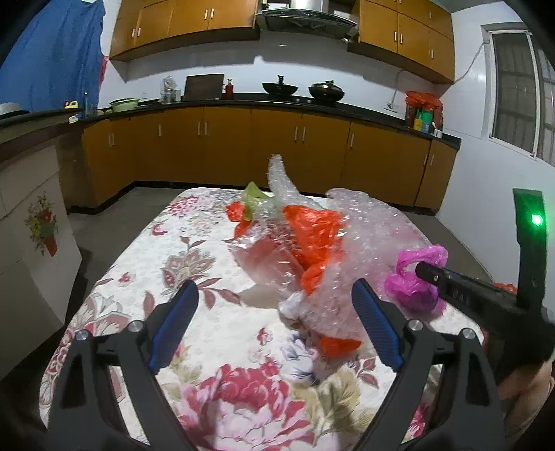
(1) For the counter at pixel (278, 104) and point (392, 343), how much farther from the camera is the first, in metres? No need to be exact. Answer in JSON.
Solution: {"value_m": 1.3}
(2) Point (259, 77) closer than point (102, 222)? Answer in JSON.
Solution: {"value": false}
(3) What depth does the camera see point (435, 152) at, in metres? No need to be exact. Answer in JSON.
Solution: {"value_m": 1.4}
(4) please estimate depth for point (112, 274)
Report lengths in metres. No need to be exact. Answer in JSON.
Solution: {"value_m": 0.2}
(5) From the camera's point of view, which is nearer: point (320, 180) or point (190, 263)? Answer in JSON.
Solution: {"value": "point (190, 263)"}
